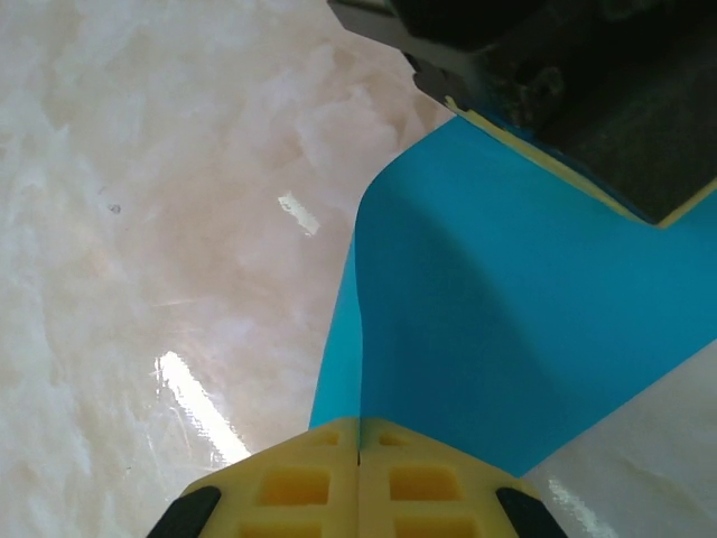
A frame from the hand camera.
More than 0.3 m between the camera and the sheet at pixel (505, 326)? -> no
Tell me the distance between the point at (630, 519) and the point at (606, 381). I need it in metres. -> Straight line: 0.036 m.
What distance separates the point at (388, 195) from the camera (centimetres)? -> Estimated at 14.4 cm.
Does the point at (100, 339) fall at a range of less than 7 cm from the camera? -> no
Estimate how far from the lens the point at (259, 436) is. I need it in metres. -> It's about 0.140 m away.
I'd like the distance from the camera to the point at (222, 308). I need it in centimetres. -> I'd estimate 15.0 cm.
